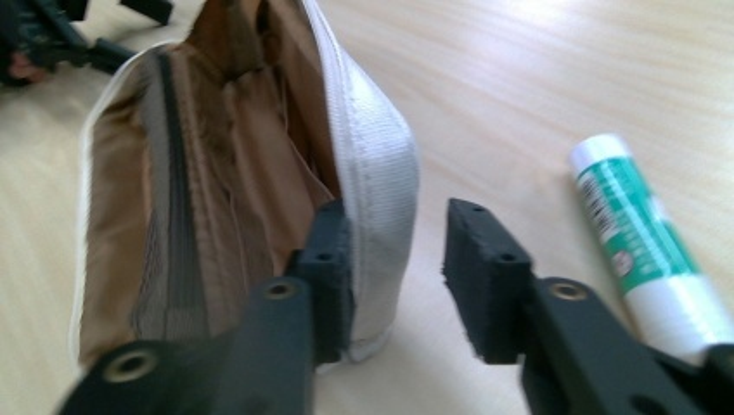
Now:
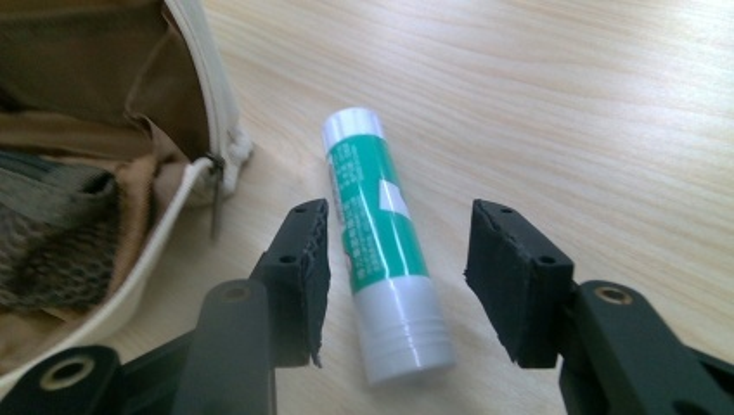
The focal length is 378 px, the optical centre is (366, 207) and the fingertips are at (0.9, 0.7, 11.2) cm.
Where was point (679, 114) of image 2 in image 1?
out of view
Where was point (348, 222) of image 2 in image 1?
[624, 227]
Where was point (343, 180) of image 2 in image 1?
[611, 193]
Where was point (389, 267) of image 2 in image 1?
[672, 266]
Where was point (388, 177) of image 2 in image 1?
[653, 193]
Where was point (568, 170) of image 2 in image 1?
out of view
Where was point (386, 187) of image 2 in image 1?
[656, 201]
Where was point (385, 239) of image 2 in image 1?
[662, 242]
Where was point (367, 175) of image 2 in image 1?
[635, 190]
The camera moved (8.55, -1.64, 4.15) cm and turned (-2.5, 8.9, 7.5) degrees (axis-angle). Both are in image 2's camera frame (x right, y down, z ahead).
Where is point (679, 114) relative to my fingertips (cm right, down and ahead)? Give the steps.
In image 1: out of view, so can't triangulate
Estimated depth ≈ 16.8 cm
Right of the camera ≈ 14.1 cm
Down from the camera ≈ -4.2 cm
Offset = (right, down, depth) - fingertips = (14.1, -4.2, 16.8) - (0.9, 0.7, 11.2) = (13.2, -4.9, 5.6) cm
Between the fingers? no
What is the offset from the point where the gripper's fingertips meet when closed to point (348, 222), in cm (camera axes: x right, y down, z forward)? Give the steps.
In image 1: (624, 227)
Lens distortion: small
With the camera's turn undone = (624, 227) rotated by (2.5, -8.9, -7.5) degrees = (545, 182)
Disparity in x = 545 - 348 = 197 px
Pixels from centre = 545 - 366 = 179 px
Depth = (focal length × move right - pixels from centre × move ahead) / disparity = (378 × 8.55 - 179 × 4.15) / 197 = (3231.9 - 742.85) / 197 = 2489.05 / 197 = 12.6 cm
Right of the camera = (x - centre x) × depth / focal length = (348 - 366) × 12.6 / 378 = -0.6 cm
Down from the camera = (y - centre y) × depth / focal length = (222 - 207) × 12.6 / 378 = 0.5 cm
Offset = (right, down, depth) - fingertips = (-0.6, 0.5, 12.6) - (0.9, 0.7, 11.2) = (-1.5, -0.2, 1.4) cm
Between the fingers? maybe
